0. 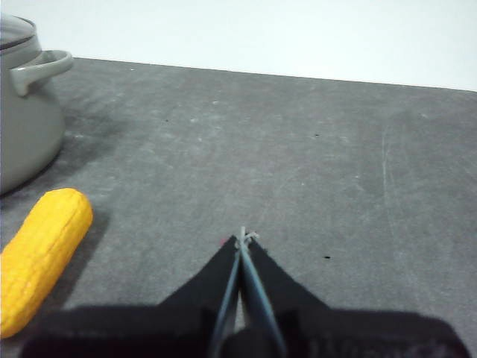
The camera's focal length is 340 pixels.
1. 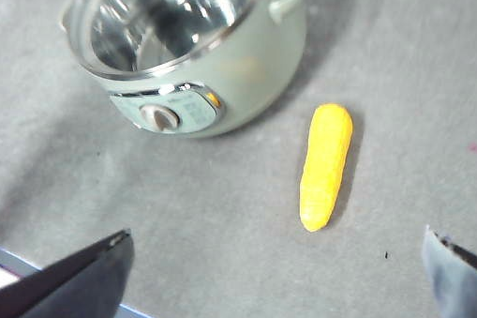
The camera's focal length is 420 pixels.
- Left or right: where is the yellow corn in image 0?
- Left
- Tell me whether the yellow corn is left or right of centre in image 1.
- Right
